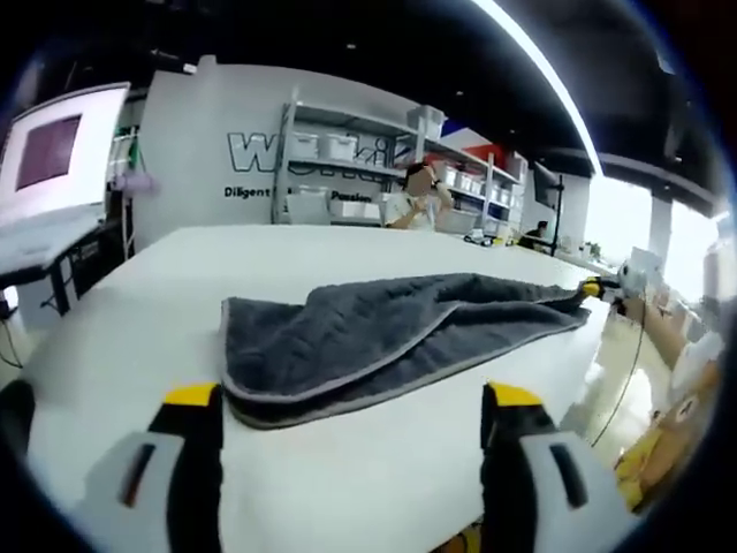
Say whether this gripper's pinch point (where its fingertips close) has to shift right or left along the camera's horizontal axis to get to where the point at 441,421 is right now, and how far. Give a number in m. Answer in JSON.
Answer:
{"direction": "right", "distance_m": 0.064}

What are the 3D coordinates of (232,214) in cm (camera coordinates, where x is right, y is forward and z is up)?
(-145.3, 234.8, 68.2)

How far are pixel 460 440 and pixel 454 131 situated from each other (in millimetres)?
4543

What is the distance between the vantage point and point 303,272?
1.534ft

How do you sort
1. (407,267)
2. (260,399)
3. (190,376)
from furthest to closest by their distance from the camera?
(407,267) > (190,376) > (260,399)

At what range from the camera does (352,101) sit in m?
2.519

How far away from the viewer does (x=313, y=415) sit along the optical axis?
0.501 ft

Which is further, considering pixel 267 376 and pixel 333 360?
pixel 333 360

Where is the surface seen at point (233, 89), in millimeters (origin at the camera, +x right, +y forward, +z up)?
(-1444, 1788, 2080)

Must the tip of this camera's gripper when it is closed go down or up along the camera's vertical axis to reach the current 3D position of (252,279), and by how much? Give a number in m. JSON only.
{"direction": "up", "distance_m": 0.045}

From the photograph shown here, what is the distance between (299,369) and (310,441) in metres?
0.060

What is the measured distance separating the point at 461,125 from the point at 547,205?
2861 millimetres

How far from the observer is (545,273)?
752 millimetres

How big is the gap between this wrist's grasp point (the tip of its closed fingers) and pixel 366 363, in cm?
8.0

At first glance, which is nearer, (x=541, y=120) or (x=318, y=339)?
(x=318, y=339)

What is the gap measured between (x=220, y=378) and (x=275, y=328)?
72 mm

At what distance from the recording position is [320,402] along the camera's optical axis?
0.537ft

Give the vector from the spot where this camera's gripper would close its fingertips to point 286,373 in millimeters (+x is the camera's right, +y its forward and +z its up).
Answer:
(-57, 46, -25)

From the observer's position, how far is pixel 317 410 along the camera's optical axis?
0.156 m

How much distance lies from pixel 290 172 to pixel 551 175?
2.709 metres

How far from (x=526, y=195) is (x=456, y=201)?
8.308 ft

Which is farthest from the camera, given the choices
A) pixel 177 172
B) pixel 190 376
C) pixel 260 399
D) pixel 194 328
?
pixel 177 172

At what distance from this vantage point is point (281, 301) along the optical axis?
333 mm

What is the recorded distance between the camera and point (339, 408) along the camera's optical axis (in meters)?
0.162

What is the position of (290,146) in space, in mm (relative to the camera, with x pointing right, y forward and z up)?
(-673, 1958, 1206)

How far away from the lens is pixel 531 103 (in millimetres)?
2239

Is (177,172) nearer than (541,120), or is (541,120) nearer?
(177,172)
